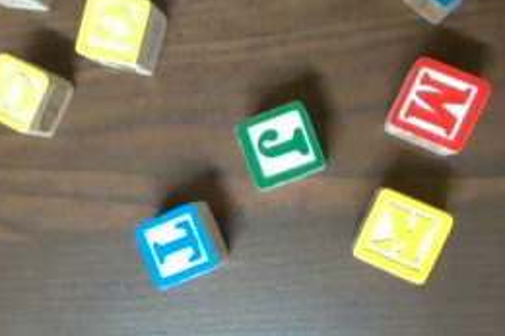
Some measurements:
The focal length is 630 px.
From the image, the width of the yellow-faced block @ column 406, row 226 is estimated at 3.0cm.
